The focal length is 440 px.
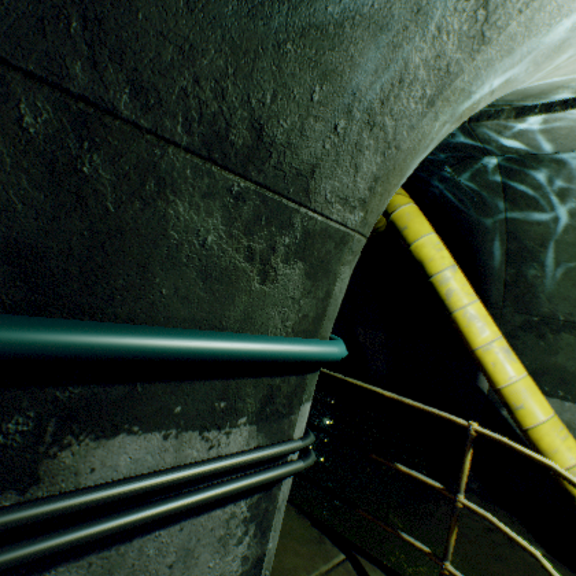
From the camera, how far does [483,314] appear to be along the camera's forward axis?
520 cm

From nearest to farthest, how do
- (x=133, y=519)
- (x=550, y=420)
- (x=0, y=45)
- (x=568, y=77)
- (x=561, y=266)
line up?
(x=0, y=45) < (x=133, y=519) < (x=568, y=77) < (x=550, y=420) < (x=561, y=266)

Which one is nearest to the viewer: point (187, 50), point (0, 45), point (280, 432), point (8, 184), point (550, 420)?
point (0, 45)

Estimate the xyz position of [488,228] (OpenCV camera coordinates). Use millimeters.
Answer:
(2629, -797, 5753)

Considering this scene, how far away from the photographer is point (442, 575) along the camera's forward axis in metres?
3.14

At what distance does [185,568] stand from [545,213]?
5.20 metres

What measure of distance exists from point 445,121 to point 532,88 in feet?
5.04

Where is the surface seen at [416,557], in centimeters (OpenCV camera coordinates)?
(150, 314, 532)

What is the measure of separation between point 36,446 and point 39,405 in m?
0.12

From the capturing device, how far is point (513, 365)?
502 centimetres

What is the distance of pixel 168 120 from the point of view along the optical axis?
1256 mm

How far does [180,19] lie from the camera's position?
3.74ft

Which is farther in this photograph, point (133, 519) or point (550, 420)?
point (550, 420)

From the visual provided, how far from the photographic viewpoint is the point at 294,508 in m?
4.02

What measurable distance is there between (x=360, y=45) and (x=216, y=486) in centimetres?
174

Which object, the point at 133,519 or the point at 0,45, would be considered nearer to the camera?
the point at 0,45

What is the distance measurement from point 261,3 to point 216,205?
2.06ft

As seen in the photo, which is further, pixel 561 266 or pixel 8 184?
pixel 561 266

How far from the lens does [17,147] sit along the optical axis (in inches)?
40.1

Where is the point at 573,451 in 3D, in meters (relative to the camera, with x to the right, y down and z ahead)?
(2.99, 1.70, 4.73)

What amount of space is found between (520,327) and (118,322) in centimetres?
582

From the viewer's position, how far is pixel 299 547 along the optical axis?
3.42 m

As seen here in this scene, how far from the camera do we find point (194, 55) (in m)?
1.21
